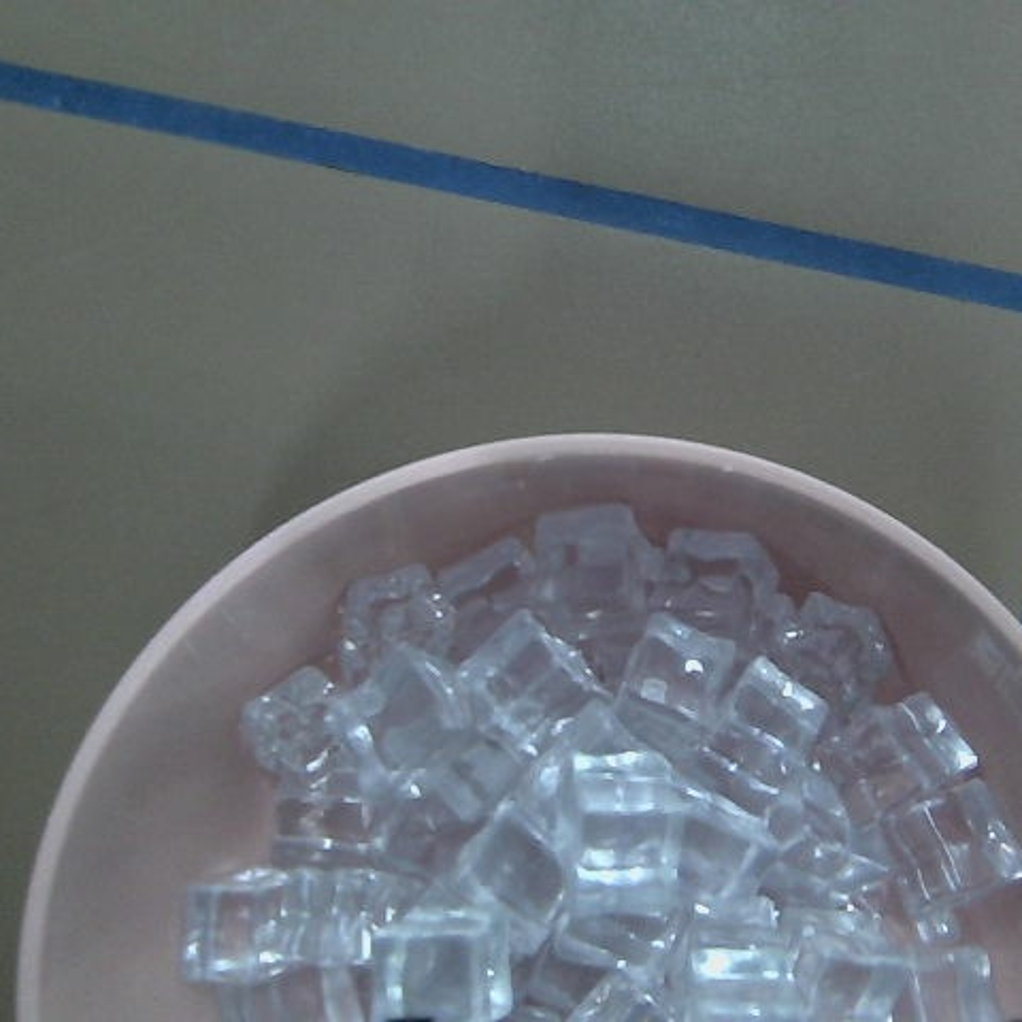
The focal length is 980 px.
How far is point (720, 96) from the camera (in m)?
0.267
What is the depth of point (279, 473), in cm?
26.7
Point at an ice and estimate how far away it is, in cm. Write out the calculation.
Pixel: (439, 959)
Edges: (375, 964), (507, 964)
Size in the image = 507 - 375 = 132 px
Real size ~ 2.6 cm
Depth = focal length * real size / size in the image = 980 * 2.6 / 132 = 19.3 cm
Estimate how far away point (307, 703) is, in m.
0.218
